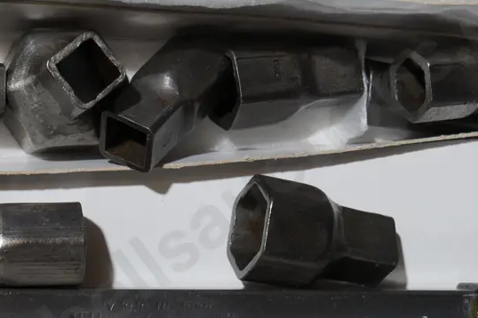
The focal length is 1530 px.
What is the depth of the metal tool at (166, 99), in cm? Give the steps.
Opposite edges: (108, 159), (219, 47)
Actual span across the view: about 5.7 cm
Span in pixels = sqrt((219 - 108)^2 + (159 - 47)^2) = 158 px
Depth = focal length * actual span / span in pixels = 1530 * 5.7 / 158 = 55.2 cm
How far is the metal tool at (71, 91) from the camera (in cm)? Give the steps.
Opposite edges: (5, 80), (127, 80)
Actual span across the view: about 4.4 cm
Span in pixels = 127 - 5 = 122 px
Depth = focal length * actual span / span in pixels = 1530 * 4.4 / 122 = 55.2 cm
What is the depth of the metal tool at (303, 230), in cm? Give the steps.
Opposite edges: (230, 224), (400, 251)
Actual span across the view: about 6.2 cm
Span in pixels = sqrt((400 - 230)^2 + (251 - 224)^2) = 172 px
Depth = focal length * actual span / span in pixels = 1530 * 6.2 / 172 = 55.2 cm
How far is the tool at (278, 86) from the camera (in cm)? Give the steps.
Opposite edges: (215, 106), (364, 90)
Actual span across the view: about 5.4 cm
Span in pixels = sqrt((364 - 215)^2 + (106 - 90)^2) = 150 px
Depth = focal length * actual span / span in pixels = 1530 * 5.4 / 150 = 55.1 cm
